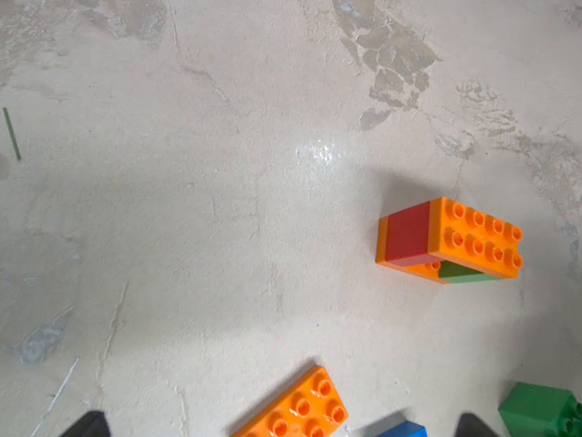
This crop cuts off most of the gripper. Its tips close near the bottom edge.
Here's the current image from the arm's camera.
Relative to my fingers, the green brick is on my right.
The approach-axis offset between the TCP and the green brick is 4.2 inches.
